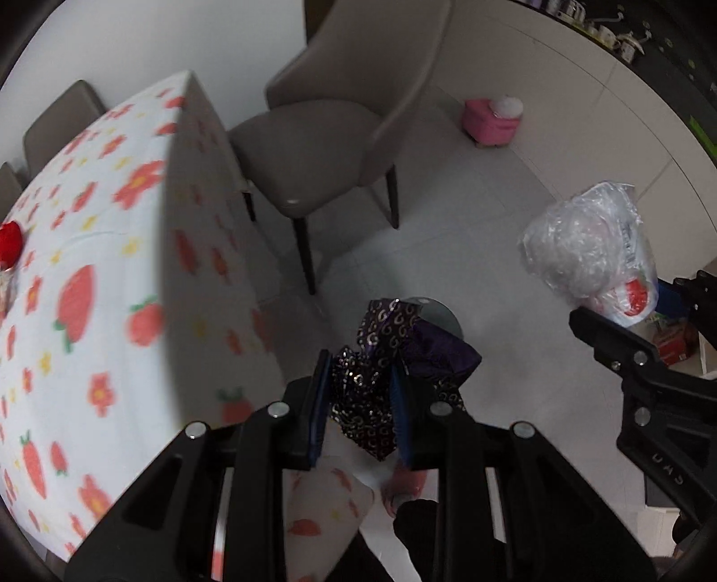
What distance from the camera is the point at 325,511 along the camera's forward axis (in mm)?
262

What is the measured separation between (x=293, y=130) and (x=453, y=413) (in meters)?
0.802

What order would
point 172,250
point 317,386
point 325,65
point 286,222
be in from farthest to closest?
point 286,222, point 325,65, point 172,250, point 317,386

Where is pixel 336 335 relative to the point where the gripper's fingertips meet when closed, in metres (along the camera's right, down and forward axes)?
(-0.079, 0.116, 0.776)

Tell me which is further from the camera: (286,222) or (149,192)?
(286,222)

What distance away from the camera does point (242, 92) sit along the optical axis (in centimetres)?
84.9

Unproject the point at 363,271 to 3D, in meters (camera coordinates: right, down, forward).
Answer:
(0.013, -0.071, 1.000)

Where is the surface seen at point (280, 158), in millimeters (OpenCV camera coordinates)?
(-203, -337, 620)

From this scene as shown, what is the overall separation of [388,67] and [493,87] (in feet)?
3.945

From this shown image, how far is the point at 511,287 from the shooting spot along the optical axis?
99.1cm

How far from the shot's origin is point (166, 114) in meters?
0.258

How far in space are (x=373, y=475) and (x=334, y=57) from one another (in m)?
1.310

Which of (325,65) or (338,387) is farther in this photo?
(325,65)

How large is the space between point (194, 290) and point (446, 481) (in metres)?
0.245

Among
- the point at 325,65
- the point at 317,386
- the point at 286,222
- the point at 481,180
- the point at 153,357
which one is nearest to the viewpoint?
the point at 317,386

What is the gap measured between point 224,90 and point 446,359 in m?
1.232

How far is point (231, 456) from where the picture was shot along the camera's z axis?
6.1 centimetres

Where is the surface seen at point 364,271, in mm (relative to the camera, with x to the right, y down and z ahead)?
(16, -68, 1000)

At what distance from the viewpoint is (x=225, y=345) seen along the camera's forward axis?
24.9cm

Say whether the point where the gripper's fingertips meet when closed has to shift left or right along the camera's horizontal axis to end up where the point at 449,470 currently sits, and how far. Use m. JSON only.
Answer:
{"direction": "right", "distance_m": 0.020}

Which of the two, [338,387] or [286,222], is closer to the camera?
[338,387]

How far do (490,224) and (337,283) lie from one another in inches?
28.85

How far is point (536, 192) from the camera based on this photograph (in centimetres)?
122.2

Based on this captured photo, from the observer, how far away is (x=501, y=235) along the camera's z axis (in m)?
1.090

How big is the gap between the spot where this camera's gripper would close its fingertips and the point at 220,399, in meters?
0.136

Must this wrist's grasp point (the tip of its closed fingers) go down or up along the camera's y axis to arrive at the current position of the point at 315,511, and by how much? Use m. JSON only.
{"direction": "down", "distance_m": 0.233}

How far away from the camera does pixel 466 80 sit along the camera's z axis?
137.6 centimetres
